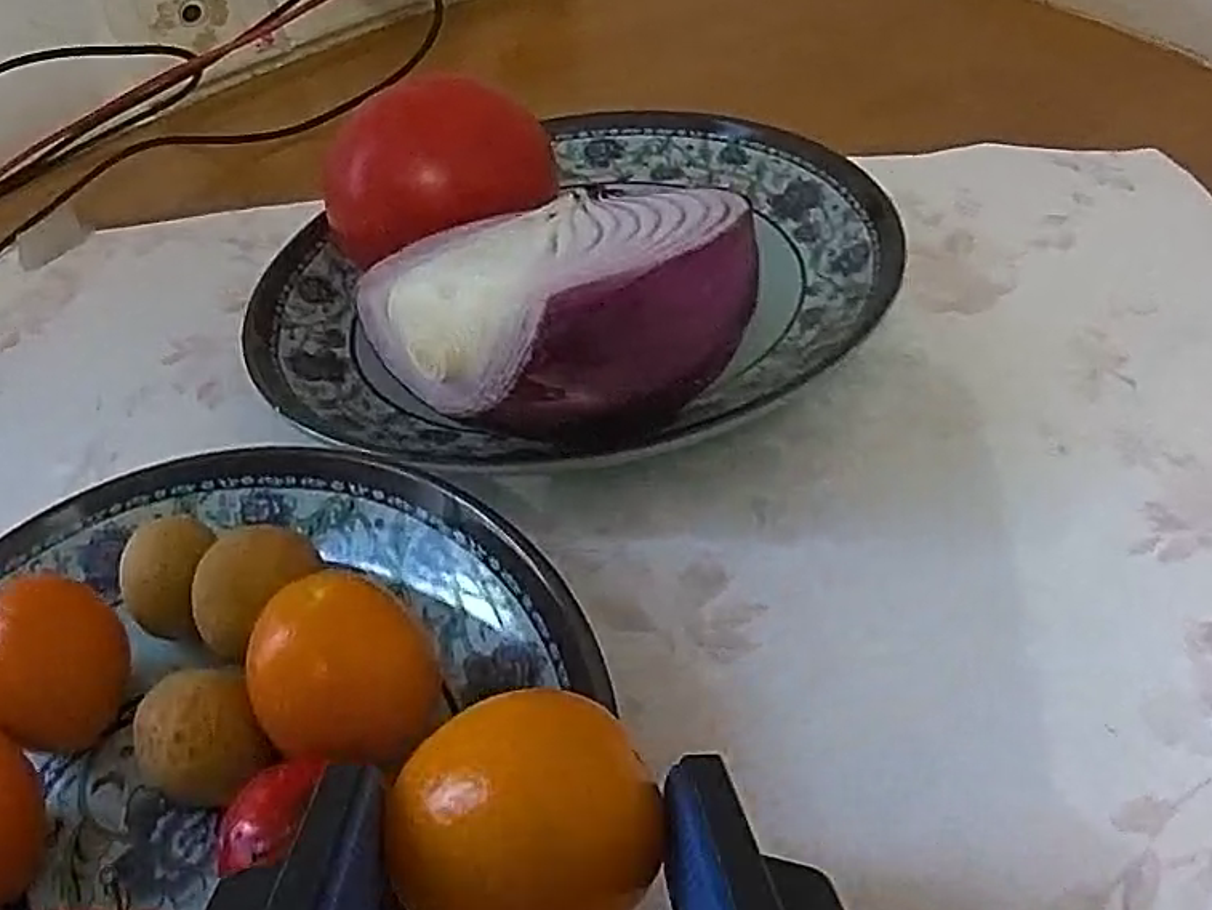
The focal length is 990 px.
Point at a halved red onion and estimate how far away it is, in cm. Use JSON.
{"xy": [604, 305], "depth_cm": 16.7}
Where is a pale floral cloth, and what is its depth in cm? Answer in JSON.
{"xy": [1155, 638], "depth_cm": 15.3}
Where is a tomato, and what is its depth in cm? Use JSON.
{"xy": [434, 153], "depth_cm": 24.2}
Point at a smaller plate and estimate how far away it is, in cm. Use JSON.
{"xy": [826, 225], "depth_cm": 25.2}
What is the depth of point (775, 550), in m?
0.188
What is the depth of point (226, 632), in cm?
17.3
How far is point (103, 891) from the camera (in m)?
0.158
